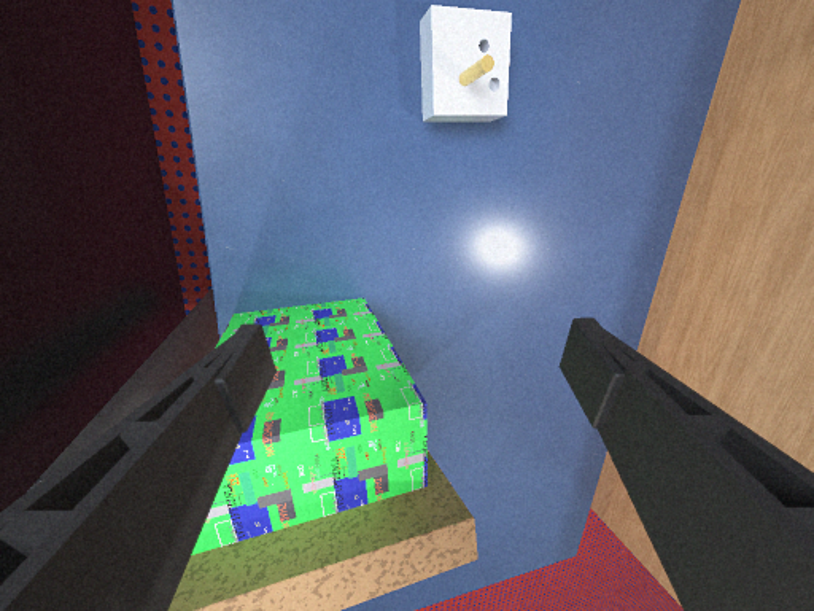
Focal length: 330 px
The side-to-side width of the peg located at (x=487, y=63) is 0.5 in.
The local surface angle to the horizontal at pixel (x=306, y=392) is 90 deg.
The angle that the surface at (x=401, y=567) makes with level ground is 14 deg.
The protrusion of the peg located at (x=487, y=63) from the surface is 1.7 in.
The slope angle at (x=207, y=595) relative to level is 76 deg.
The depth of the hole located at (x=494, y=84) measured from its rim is 0.4 in.
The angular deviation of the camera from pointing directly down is 26 deg.
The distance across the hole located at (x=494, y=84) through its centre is 0.5 in.
